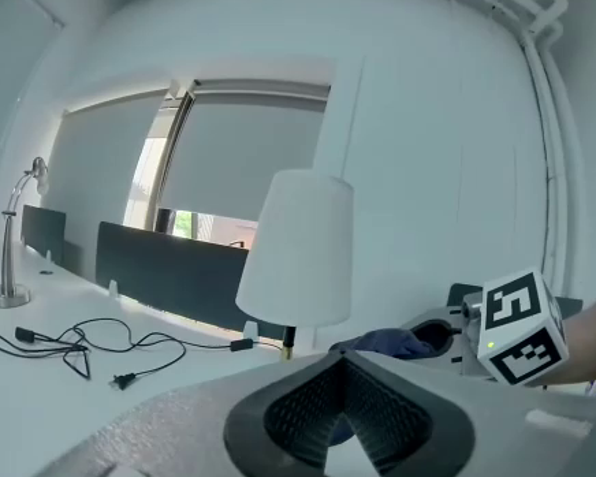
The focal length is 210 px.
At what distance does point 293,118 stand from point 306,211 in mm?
836

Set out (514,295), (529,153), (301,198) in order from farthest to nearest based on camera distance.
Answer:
(529,153), (301,198), (514,295)

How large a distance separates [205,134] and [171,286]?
729 millimetres

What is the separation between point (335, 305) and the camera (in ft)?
0.750

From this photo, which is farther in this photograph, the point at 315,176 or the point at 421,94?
the point at 421,94

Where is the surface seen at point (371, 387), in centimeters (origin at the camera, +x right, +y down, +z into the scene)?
(2.8, 6.3, 7.0)

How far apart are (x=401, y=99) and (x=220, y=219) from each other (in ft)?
2.941

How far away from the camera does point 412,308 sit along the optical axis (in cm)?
60.0

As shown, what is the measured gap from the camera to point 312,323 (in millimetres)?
214

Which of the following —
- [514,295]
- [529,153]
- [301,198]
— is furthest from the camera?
[529,153]

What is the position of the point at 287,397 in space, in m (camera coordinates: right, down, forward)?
(-0.006, 0.057, 0.064)

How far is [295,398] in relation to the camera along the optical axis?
0.067 m

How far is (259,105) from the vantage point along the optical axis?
922 mm

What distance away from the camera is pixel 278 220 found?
0.783 feet

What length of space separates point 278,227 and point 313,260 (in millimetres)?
55

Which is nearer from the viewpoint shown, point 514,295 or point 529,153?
point 514,295

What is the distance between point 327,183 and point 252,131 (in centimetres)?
83.8

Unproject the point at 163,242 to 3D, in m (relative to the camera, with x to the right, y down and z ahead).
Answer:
(-0.431, 0.008, 0.634)

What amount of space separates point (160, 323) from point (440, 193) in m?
1.025

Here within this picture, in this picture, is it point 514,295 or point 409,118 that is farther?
point 409,118

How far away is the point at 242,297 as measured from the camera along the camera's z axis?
24.3cm

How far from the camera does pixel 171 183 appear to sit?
0.977m

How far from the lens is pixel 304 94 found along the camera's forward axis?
865 millimetres
